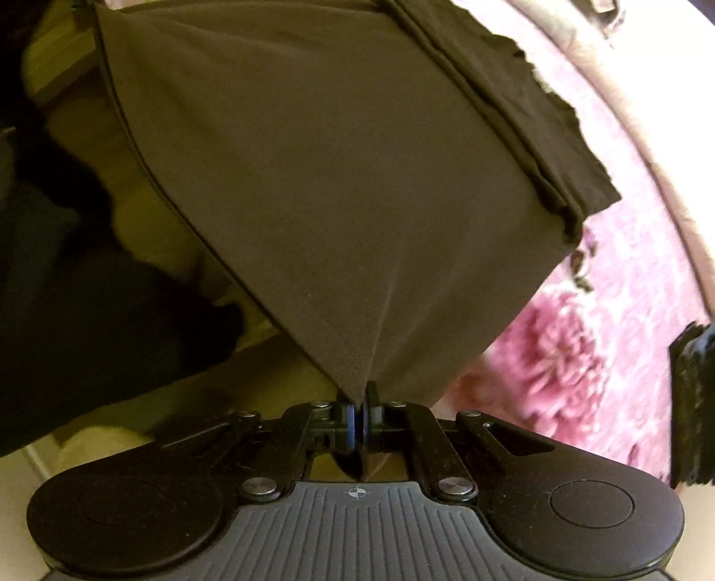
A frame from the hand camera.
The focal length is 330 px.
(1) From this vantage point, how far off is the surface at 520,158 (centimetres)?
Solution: about 27.1 cm
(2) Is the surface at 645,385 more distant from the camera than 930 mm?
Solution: no
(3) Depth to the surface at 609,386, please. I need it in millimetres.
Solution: about 353 mm
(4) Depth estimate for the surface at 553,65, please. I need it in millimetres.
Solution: about 458 mm
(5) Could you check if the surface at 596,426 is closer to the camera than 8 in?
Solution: no
